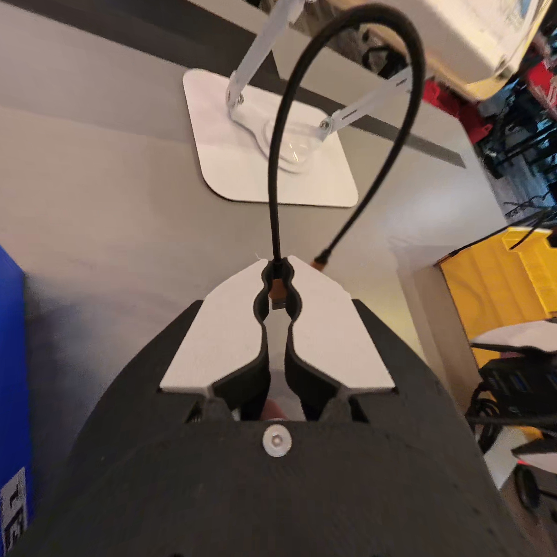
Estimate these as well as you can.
The 3D distance between the point at (x=327, y=336) and the point at (x=191, y=138) comes to 25 centimeters.
From the lens, the point at (x=486, y=156) is about 321 centimeters away.
The segment joining the point at (x=260, y=309) and the point at (x=486, y=156) has a length of 456 centimeters.
